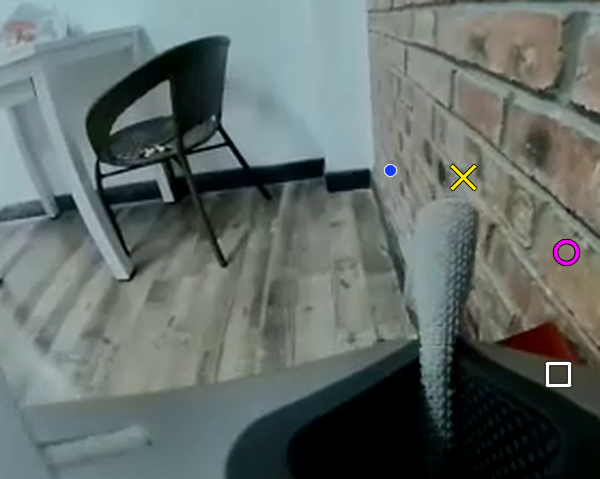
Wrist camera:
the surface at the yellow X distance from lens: 29.7 centimetres
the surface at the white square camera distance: 6.5 centimetres
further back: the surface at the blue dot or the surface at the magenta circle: the surface at the blue dot
